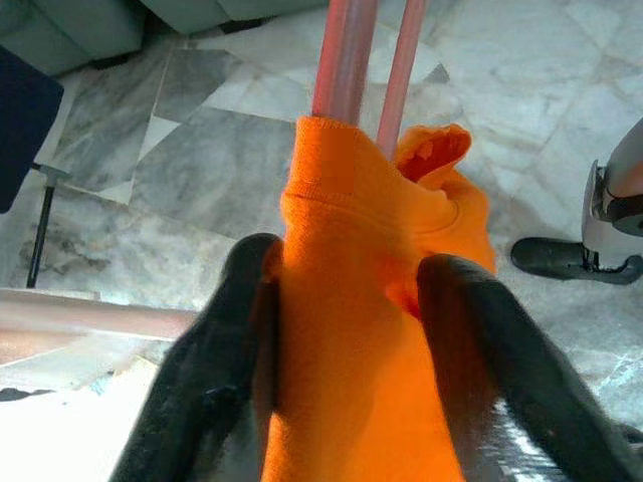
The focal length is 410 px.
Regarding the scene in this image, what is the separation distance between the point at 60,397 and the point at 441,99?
3.458 ft

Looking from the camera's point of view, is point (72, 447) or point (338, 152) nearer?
point (338, 152)

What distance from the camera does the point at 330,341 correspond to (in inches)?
3.05

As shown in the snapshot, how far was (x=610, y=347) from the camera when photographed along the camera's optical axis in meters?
0.627

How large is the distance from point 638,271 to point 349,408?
73.7 centimetres

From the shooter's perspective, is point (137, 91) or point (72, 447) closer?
point (72, 447)

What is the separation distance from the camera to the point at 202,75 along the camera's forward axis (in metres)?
1.058

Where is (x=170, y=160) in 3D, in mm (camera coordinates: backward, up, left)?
(-999, 198, 380)

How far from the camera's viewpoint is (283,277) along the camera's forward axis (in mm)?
77

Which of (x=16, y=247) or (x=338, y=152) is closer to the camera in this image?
(x=338, y=152)

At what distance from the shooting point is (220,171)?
0.951 meters

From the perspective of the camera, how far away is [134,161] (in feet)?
3.374

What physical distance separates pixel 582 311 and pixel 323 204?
725 mm

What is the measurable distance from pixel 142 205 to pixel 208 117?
0.271 meters

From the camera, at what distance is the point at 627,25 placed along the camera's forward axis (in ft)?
2.658

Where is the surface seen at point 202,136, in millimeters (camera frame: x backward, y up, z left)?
(-996, 257, 299)

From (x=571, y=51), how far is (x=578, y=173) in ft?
0.920

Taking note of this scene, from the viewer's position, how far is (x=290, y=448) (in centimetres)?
7.3

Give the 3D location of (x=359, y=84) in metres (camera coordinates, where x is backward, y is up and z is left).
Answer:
(-0.083, 0.032, -0.007)

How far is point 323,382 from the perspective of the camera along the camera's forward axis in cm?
7.6

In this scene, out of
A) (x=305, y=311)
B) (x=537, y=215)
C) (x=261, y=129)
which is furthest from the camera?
(x=261, y=129)

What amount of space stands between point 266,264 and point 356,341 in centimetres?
2.5

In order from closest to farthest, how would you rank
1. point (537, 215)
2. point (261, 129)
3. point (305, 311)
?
1. point (305, 311)
2. point (537, 215)
3. point (261, 129)
